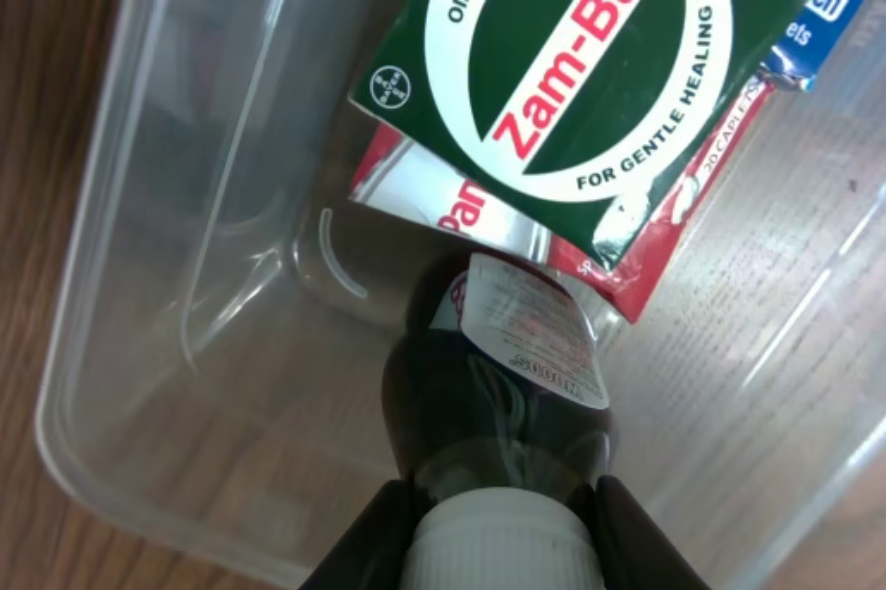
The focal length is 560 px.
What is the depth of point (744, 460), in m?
0.215
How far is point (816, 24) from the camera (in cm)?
13.4
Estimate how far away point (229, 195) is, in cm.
17.6
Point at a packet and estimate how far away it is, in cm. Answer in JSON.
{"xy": [561, 95], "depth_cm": 10.3}
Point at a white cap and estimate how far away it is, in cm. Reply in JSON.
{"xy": [501, 565], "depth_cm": 6.9}
